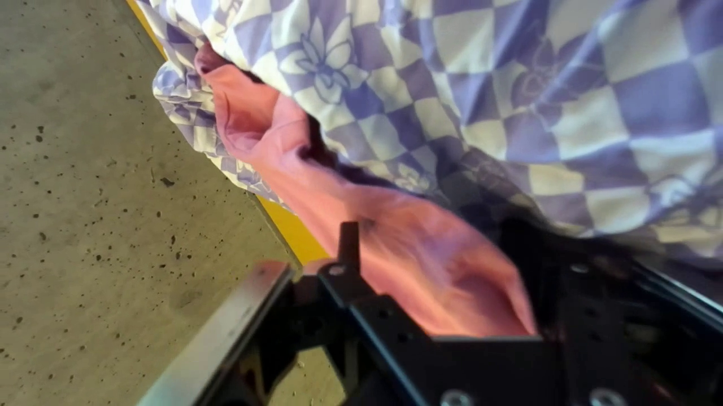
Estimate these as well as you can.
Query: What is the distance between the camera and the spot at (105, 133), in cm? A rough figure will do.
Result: ~31 centimeters
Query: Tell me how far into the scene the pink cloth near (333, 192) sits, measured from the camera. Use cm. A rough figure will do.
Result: ~15 centimeters
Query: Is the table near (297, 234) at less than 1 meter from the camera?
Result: yes
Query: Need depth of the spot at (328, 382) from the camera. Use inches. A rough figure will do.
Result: ~21 inches
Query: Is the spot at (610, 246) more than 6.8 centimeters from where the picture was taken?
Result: yes
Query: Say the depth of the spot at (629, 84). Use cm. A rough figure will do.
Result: ~9 centimeters
